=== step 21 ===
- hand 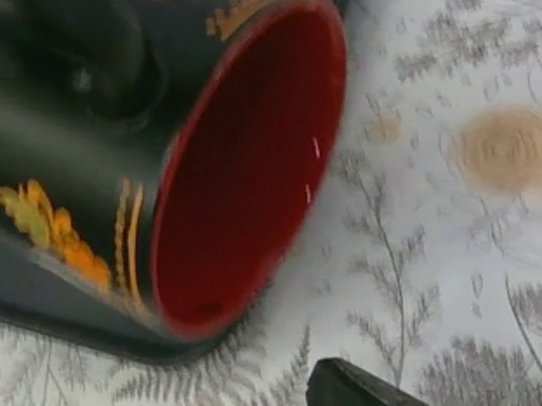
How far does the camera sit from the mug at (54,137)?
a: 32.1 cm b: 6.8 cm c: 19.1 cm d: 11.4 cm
c
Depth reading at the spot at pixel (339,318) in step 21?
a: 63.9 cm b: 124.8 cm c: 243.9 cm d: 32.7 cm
d
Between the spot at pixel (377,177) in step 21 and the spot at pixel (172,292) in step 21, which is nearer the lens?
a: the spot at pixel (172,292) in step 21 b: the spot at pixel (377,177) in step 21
a
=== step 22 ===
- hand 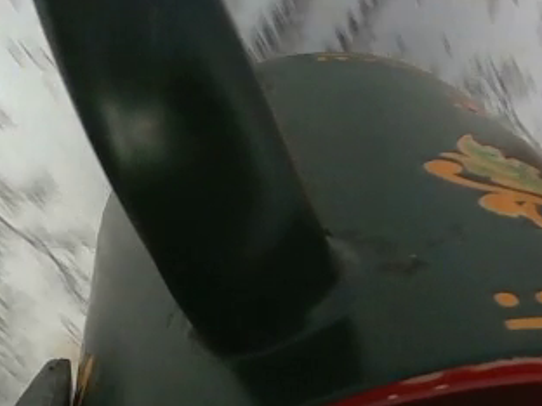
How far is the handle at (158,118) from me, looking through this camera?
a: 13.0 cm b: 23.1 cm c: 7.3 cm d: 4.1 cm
c
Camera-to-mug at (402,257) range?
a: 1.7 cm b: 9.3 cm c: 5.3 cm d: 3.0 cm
b
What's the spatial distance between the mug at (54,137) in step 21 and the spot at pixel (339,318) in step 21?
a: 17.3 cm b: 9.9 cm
a
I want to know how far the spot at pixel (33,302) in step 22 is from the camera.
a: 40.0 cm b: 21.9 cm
b
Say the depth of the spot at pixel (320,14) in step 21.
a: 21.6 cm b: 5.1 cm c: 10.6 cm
a
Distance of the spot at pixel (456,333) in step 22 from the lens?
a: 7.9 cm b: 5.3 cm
a
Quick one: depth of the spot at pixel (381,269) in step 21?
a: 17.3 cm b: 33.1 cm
b
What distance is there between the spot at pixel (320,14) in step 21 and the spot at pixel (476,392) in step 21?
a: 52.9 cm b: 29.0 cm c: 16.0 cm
c
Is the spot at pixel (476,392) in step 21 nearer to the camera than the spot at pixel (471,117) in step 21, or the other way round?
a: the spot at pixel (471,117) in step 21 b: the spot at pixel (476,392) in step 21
b
